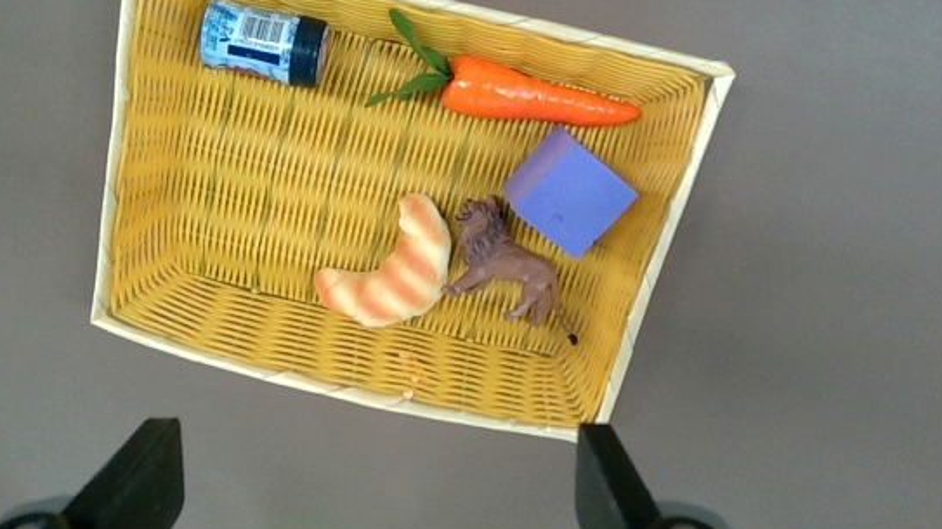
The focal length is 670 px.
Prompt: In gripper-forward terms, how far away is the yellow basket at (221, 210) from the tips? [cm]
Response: 36.5 cm

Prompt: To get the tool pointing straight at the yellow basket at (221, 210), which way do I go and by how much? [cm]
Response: left 15.0 cm / up 0.4 cm

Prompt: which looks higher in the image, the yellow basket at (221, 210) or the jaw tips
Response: the yellow basket at (221, 210)

